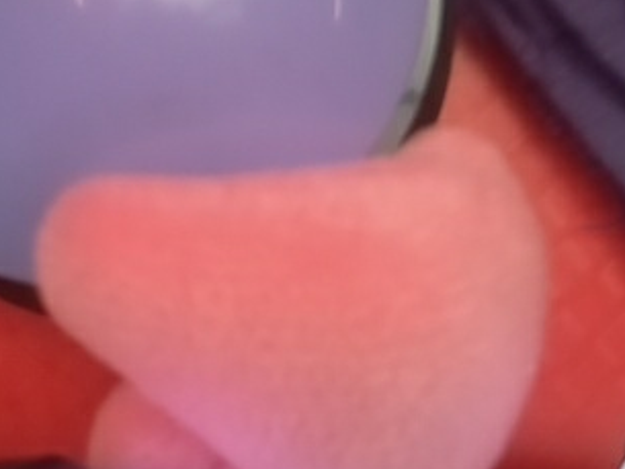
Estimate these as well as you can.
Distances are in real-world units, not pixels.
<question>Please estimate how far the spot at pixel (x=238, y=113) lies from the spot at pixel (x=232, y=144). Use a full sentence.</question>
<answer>From the spot at pixel (x=238, y=113) to the spot at pixel (x=232, y=144) it is 0.3 cm.</answer>
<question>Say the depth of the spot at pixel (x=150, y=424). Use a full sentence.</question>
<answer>Seen from the camera, the spot at pixel (x=150, y=424) lies at a depth of 6.3 cm.</answer>
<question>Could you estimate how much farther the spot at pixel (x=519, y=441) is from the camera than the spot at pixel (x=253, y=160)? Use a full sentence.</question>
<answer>How much farther the spot at pixel (x=519, y=441) is than the spot at pixel (x=253, y=160) from the camera: 3.4 cm.</answer>
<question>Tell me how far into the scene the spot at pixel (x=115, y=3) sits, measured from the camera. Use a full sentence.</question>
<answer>The z-distance from the camera to the spot at pixel (x=115, y=3) is 7.0 cm.</answer>
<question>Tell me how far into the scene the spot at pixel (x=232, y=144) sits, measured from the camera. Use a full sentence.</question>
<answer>The camera sees the spot at pixel (x=232, y=144) at a depth of 7.3 cm.</answer>
